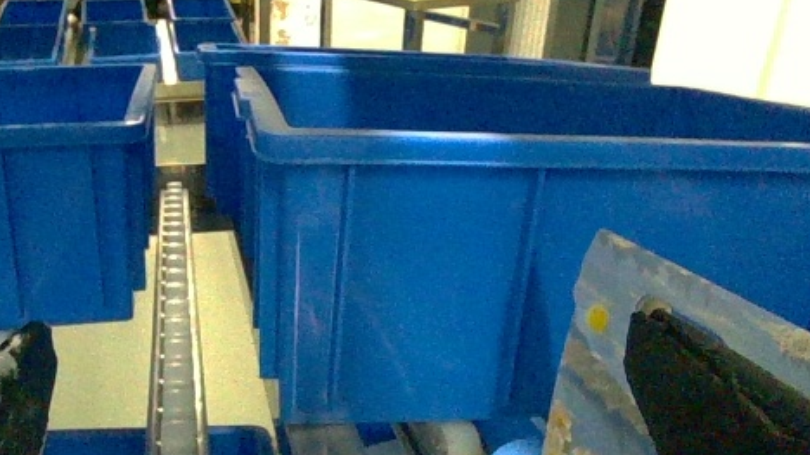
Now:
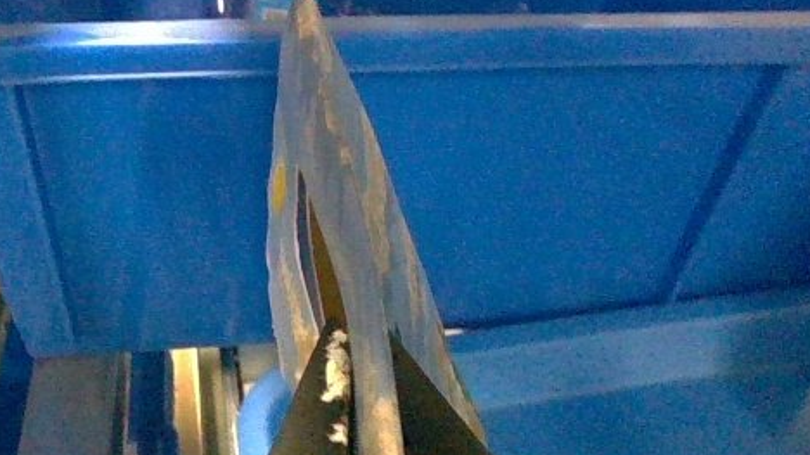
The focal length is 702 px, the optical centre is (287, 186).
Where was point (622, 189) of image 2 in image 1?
[767, 278]
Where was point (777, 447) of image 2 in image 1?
out of view
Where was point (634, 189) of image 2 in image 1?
[776, 279]
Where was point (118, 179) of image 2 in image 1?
[404, 249]
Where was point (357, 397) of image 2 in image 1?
on the gripper
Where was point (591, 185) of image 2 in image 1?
[744, 273]
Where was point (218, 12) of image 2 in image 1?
hidden
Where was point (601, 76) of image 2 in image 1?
[749, 181]
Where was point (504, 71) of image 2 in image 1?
[683, 173]
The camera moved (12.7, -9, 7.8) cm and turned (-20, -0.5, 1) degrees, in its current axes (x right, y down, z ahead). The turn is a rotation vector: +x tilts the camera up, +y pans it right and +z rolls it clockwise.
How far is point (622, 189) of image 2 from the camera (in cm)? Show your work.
In image 1: (767, 278)
Lens distortion: small
Corrected for the turn = (767, 278) rotated by (20, 0.5, -1) degrees = (784, 21)
Shift in y = 21 - 189 = -168 px
Pixels from centre = 21 - 186 = -165 px
Depth = (focal length · move down - pixels from centre · move ahead) / shift = (702 · (-9) - (-165) · 7.8) / (-168) = (-6318 - (-1287)) / (-168) = -5031 / (-168) = 29.9 cm
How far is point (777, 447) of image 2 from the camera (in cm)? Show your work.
In image 1: out of view, so can't triangulate
Estimated depth ≈ 31.9 cm
